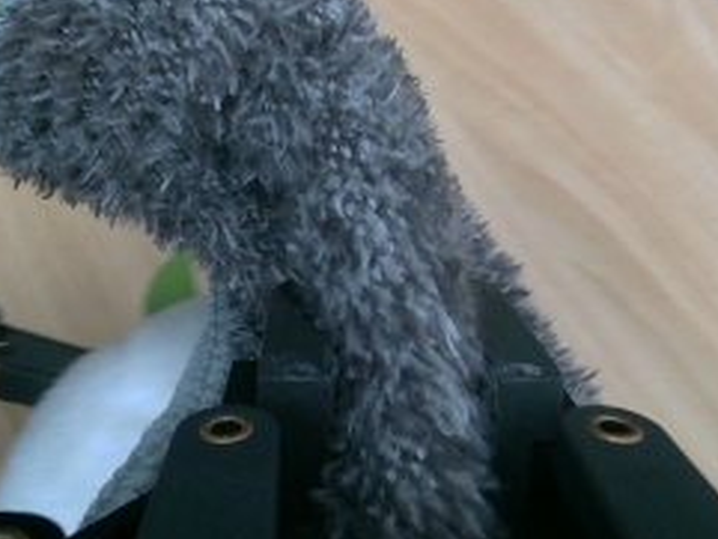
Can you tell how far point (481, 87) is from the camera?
The camera is 0.285 m from point (481, 87).
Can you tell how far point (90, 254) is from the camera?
The camera is 0.253 m from point (90, 254).
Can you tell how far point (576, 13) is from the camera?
The camera is 0.301 m from point (576, 13).
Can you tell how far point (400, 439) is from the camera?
The camera is 0.075 m from point (400, 439).
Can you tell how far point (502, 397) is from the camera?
The camera is 0.075 m from point (502, 397).
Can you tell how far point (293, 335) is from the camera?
The camera is 0.083 m from point (293, 335).
